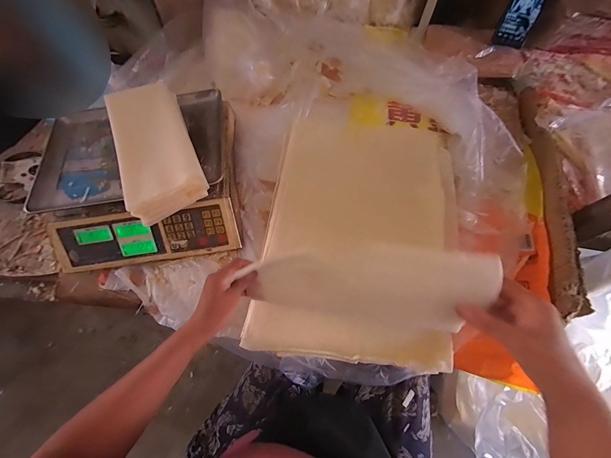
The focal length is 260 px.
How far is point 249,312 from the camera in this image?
44.7 cm

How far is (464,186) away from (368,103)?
0.934 feet

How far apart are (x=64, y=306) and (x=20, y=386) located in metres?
0.262

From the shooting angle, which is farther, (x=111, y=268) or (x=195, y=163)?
(x=111, y=268)

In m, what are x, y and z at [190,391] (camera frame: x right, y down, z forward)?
(-0.375, 0.530, 0.840)

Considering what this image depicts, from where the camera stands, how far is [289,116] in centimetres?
60.8

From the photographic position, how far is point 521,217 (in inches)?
19.35

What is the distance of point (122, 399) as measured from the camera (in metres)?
0.315

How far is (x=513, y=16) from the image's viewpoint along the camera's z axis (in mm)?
612

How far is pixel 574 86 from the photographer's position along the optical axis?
599mm

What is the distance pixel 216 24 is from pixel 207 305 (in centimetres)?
61.5

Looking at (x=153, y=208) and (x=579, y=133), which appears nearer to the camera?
(x=153, y=208)

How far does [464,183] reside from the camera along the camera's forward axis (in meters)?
0.507

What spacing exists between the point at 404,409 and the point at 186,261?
0.457 m

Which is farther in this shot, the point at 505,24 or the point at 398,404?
the point at 505,24

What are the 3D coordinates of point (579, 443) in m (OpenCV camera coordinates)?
(0.259, 0.202, 0.244)

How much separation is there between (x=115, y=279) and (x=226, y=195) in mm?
278

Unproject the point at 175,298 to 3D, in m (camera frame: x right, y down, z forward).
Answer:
(-0.237, 0.128, 0.471)

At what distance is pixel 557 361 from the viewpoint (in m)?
0.252

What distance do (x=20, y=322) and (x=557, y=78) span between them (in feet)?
5.889

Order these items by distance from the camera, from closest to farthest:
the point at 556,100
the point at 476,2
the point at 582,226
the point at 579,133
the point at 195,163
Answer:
the point at 195,163 → the point at 582,226 → the point at 579,133 → the point at 556,100 → the point at 476,2

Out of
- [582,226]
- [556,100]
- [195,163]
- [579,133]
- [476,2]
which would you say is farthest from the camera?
[476,2]

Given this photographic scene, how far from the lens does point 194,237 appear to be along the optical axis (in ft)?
1.539
